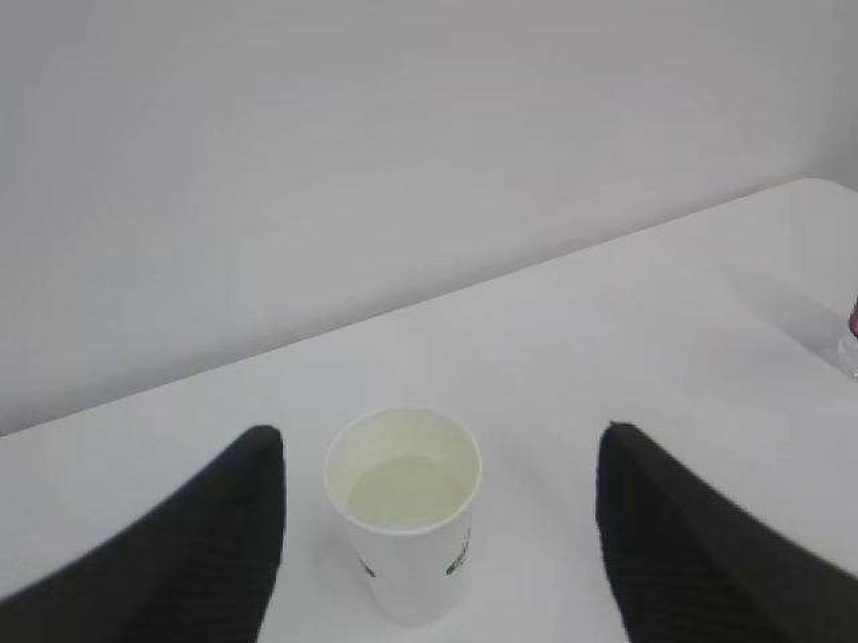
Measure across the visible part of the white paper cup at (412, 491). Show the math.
True size ~ 11.6 cm
Edges: (377, 412), (458, 594)
Size in pixels = sqrt((458 - 377)**2 + (594 - 412)**2) = 199 px
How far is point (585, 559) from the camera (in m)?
0.420
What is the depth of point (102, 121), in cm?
46.5
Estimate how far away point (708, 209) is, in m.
0.767
